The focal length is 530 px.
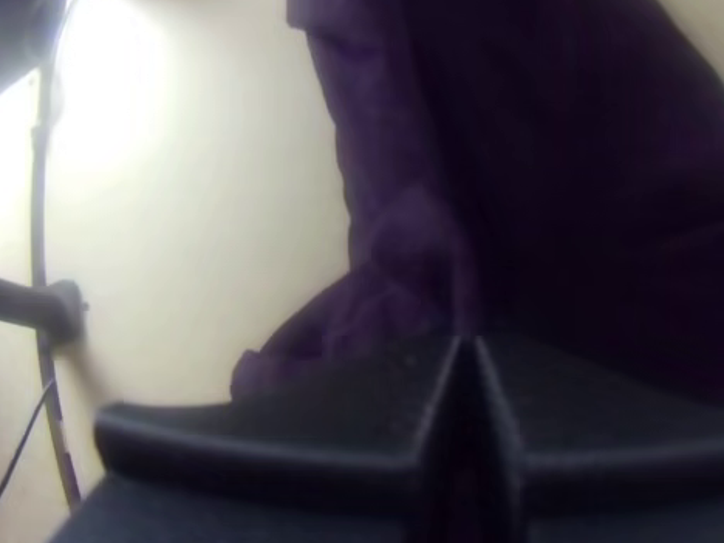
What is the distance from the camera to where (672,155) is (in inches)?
8.76

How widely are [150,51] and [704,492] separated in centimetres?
44.9

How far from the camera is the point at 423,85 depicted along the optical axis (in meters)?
0.266

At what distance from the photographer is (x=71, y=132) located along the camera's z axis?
39.2cm

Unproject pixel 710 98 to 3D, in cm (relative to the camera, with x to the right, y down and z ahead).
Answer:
(19.2, -9.4, 23.8)

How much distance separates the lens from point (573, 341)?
226 mm

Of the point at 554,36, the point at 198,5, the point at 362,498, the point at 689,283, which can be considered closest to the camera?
the point at 362,498

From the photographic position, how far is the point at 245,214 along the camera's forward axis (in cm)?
32.8

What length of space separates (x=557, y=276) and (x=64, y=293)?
33.3 cm

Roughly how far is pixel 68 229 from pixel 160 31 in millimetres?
175

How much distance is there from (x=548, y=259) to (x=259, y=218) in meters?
0.175

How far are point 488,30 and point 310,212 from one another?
0.149 meters

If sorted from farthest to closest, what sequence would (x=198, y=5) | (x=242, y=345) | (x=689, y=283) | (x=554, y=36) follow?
(x=198, y=5)
(x=242, y=345)
(x=554, y=36)
(x=689, y=283)

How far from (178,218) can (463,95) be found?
0.660 feet

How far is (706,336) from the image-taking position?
200 millimetres

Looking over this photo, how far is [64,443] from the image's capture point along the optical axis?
1.105 feet

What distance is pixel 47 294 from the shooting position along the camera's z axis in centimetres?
33.7

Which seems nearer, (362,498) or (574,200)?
(362,498)

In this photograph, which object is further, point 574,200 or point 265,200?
point 265,200

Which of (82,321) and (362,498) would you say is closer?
(362,498)

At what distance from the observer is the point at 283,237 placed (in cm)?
31.7

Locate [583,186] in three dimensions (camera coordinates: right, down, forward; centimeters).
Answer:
(10.7, -4.0, 23.8)

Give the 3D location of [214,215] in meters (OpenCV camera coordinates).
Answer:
(-0.096, -0.033, 0.334)
